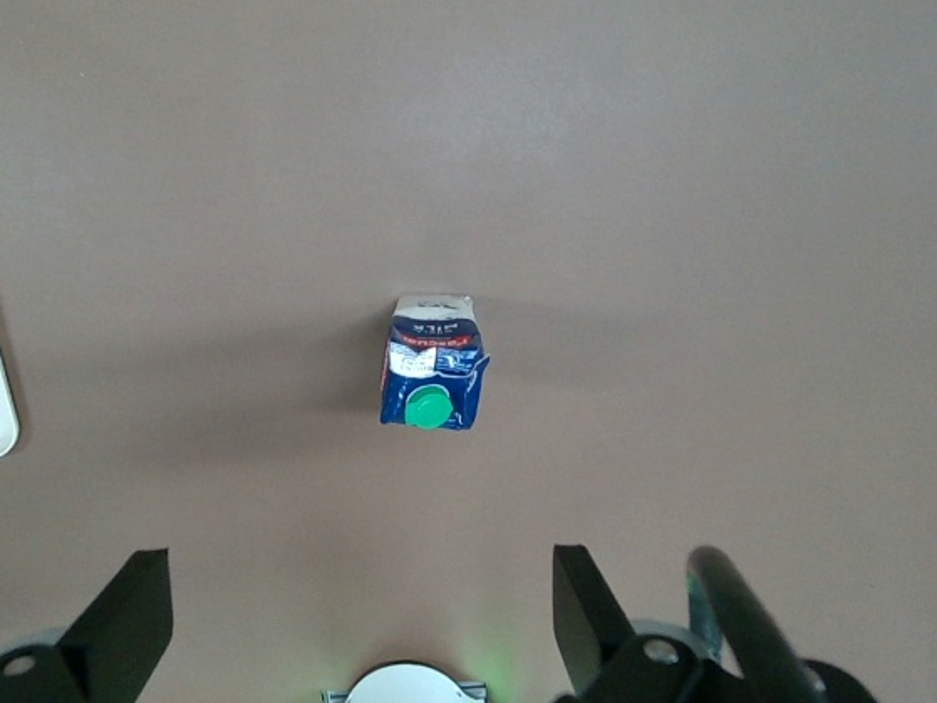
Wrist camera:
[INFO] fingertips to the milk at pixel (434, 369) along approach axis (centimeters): 29.6
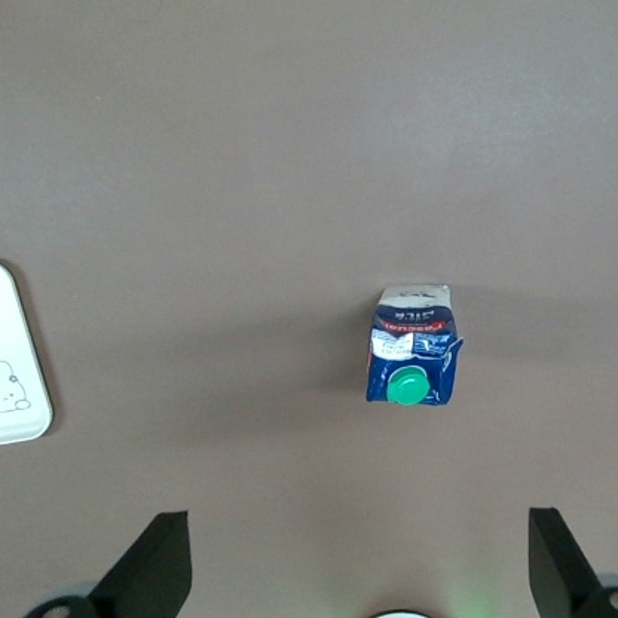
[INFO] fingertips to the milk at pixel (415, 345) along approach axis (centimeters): 29.4
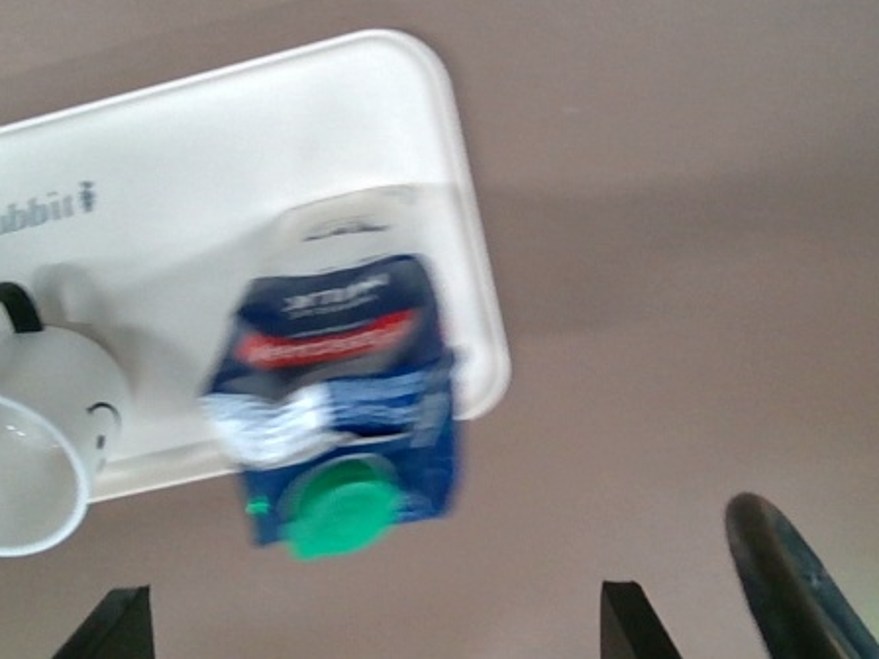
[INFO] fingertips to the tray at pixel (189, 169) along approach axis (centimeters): 23.4
